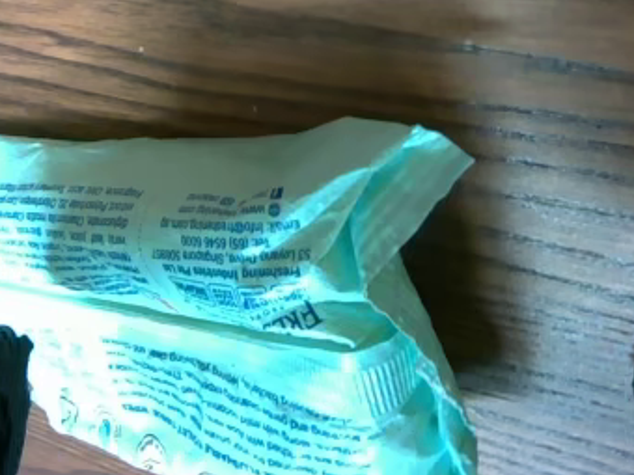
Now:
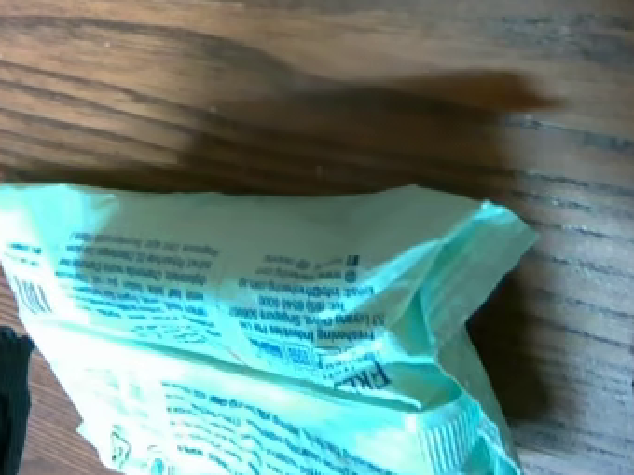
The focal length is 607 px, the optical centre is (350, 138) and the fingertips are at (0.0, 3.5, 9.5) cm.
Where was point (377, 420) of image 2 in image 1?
[311, 362]
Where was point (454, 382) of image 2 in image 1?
[388, 319]
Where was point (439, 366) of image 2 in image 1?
[370, 302]
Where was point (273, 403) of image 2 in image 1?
[210, 353]
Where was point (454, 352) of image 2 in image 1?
[386, 288]
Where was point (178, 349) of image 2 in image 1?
[112, 302]
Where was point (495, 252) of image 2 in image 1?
[427, 180]
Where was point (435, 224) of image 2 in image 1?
[363, 152]
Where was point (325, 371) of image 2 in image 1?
[252, 312]
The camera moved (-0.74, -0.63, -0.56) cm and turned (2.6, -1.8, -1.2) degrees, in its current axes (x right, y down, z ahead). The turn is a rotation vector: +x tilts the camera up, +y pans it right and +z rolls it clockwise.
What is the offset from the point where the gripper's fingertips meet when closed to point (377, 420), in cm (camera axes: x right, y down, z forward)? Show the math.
Same point in image 1: (311, 362)
Lens distortion: small
With the camera's turn undone = (311, 362) rotated by (-2.6, 1.8, 1.2) degrees = (325, 393)
Disparity in x = 325 − 377 = -52 px
Pixels from centre = 325 − 350 = -25 px
Depth = (focal length × move right − pixels from centre × move ahead) ÷ disparity = (607 × (-0.74) − (-25) × (-0.56)) ÷ (-52) = (-449.18 − 14) ÷ (-52) = -463.18 ÷ (-52) = 8.9 cm
Right of the camera = (x − centre x) × depth ÷ focal length = (377 − 350) × 8.9 ÷ 607 = 0.4 cm
Down from the camera = (y − centre y) × depth ÷ focal length = (420 − 138) × 8.9 ÷ 607 = 4.1 cm
From the fingertips = (right, down, depth) − fingertips = (0.4, 4.1, 8.9) − (0.0, 3.5, 9.5) = (0.4, 0.6, -0.6) cm
Between the fingers? yes
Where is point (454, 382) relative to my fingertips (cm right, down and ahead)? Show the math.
Same point in image 1: (388, 319)
Lens distortion: small
With the camera's turn undone = (388, 319) rotated by (-2.6, 1.8, 1.2) degrees = (404, 351)
Disparity in x = 404 − 454 = -50 px
Pixels from centre = 404 − 350 = 54 px
Depth = (focal length × move right − pixels from centre × move ahead) ÷ disparity = (607 × (-0.74) − 54 × (-0.56)) ÷ (-50) = (-449.18 − (-30.24)) ÷ (-50) = -418.94 ÷ (-50) = 8.4 cm
Right of the camera = (x − centre x) × depth ÷ focal length = (454 − 350) × 8.4 ÷ 607 = 1.4 cm
Down from the camera = (y − centre y) × depth ÷ focal length = (382 − 138) × 8.4 ÷ 607 = 3.4 cm
From the fingertips = (right, down, depth) − fingertips = (1.4, 3.4, 8.4) − (0.0, 3.5, 9.5) = (1.4, -0.1, -1.1) cm
Between the fingers? yes
